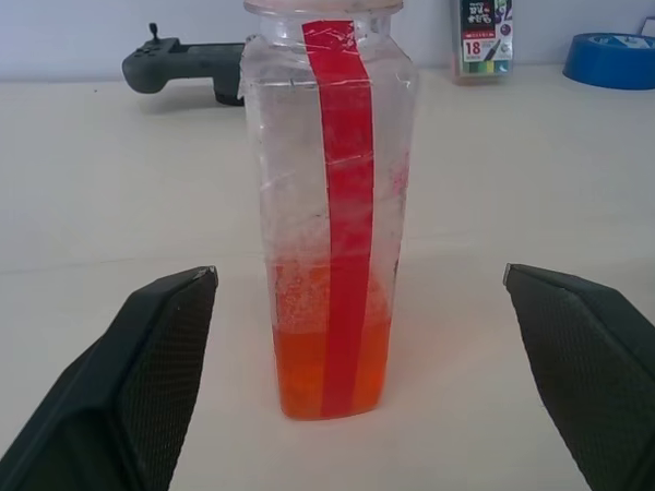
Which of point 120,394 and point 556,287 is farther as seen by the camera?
point 556,287

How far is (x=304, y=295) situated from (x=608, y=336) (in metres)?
0.086

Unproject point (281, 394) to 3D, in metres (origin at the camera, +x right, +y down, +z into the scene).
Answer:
(-0.017, 0.057, 0.164)

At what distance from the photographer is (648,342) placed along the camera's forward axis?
2.54 inches

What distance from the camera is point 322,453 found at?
15.4cm

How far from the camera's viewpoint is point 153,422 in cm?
6.6

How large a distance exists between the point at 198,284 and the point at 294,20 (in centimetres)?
6.8

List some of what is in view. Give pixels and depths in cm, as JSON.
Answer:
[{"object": "marker pack", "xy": [480, 27], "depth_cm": 52.3}, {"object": "orange-red drink", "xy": [331, 374], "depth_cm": 15.5}]

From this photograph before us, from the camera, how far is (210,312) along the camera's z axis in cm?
9.9

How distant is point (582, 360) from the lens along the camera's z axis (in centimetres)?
7.3

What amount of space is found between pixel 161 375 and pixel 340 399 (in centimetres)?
10.5

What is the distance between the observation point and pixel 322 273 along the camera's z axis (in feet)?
0.433

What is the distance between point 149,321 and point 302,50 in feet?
0.243

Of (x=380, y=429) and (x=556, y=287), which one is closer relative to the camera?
(x=556, y=287)

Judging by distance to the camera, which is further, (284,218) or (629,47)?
(629,47)

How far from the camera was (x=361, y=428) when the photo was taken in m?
0.163

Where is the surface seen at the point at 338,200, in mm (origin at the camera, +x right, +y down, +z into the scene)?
(3, -13, 119)

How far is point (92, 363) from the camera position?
62 mm
